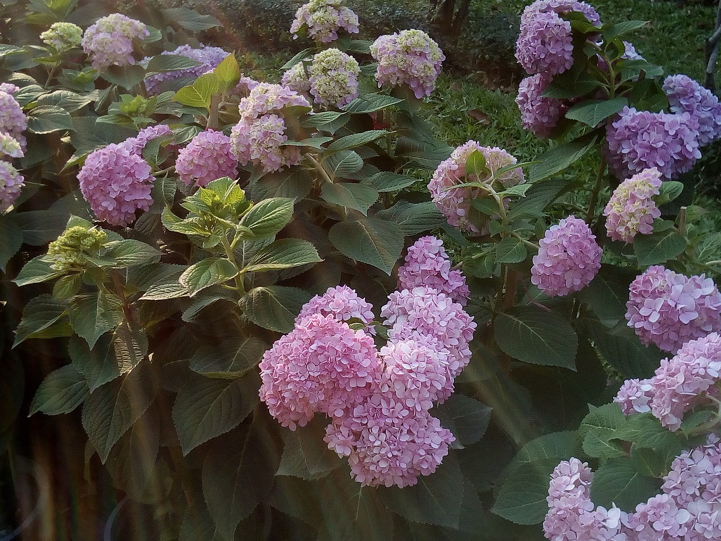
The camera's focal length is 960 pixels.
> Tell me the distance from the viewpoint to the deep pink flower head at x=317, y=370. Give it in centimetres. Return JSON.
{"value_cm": 127.9}
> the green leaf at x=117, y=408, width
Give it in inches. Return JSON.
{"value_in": 3.2}
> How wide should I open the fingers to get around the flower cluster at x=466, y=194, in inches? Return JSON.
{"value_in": 6.0}
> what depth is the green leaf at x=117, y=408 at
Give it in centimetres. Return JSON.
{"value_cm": 154.3}
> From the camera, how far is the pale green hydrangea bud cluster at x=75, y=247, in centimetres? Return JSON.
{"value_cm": 146.3}
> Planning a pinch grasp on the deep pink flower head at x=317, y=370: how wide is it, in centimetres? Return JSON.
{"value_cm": 16.9}
